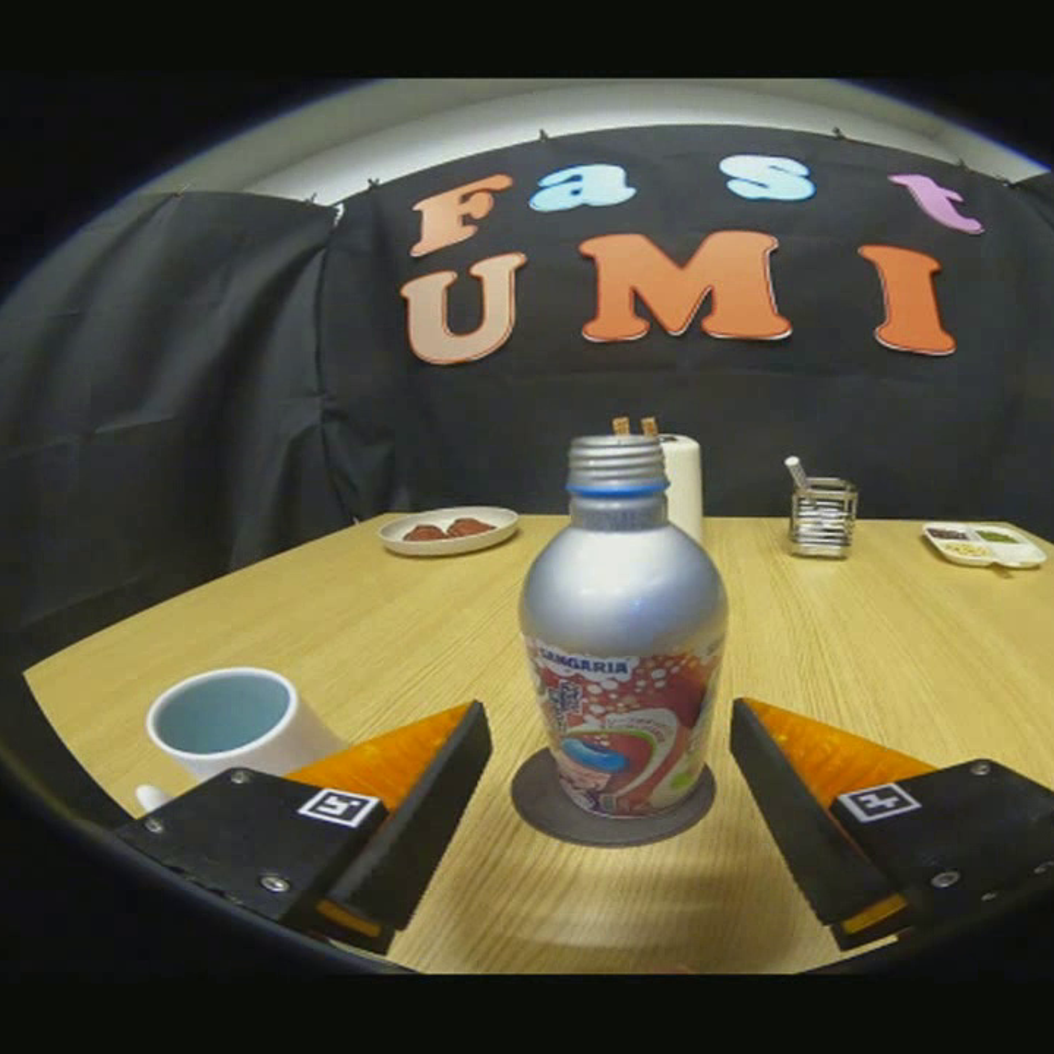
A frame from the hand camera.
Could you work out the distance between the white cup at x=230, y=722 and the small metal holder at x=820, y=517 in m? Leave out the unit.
0.606
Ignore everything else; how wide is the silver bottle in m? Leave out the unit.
0.068
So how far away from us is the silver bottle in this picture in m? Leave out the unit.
0.142
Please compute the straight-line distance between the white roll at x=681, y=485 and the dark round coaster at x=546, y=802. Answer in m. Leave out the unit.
0.429
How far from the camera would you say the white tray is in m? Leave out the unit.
0.485
